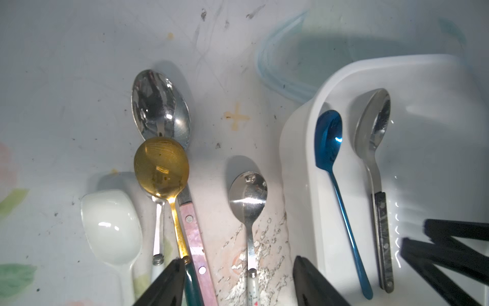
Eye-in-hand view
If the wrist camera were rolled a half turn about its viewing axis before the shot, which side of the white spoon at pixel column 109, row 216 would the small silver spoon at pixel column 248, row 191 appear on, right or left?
left
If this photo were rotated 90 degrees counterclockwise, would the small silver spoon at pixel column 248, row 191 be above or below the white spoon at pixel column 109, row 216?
above
